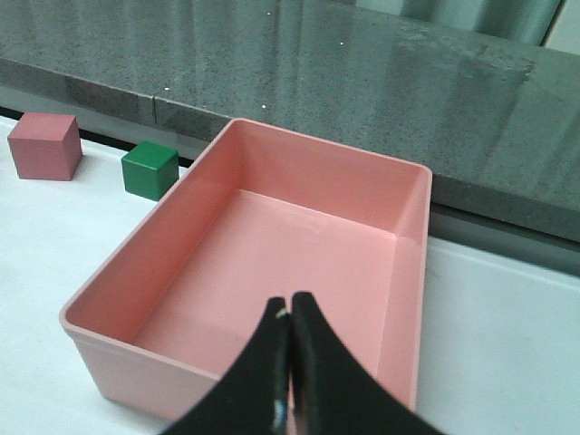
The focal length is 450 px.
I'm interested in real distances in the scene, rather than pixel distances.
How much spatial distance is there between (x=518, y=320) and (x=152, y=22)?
702mm

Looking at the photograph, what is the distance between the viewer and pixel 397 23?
0.968 meters

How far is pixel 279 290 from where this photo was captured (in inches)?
18.16

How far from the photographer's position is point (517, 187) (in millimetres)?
512

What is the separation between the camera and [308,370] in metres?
0.080

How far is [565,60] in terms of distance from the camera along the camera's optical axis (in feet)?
3.033

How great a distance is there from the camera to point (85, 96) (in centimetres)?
58.3

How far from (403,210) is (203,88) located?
0.305 metres

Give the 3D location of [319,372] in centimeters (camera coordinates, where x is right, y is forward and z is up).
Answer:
(0.6, 7.7, -2.8)

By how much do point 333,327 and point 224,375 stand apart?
373 mm

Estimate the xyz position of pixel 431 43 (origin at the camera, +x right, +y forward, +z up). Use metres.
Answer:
(0.287, 0.893, 0.326)

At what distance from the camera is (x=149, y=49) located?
2.197 feet

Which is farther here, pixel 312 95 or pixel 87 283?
pixel 312 95

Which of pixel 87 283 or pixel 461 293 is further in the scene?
pixel 461 293

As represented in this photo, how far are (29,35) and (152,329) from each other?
49.6cm

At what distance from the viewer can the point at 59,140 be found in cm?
52.4

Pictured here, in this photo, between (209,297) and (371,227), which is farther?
(371,227)

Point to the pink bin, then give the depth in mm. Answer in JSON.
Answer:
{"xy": [400, 299], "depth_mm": 420}
